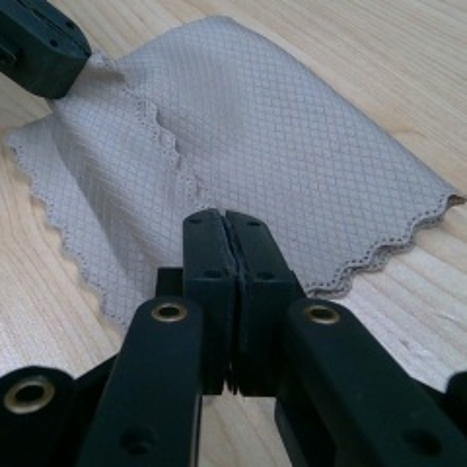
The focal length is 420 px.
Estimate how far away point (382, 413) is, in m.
0.050
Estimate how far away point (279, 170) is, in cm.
15.5
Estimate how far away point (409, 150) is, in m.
0.150
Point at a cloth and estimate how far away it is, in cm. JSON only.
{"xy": [199, 125], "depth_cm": 16.4}
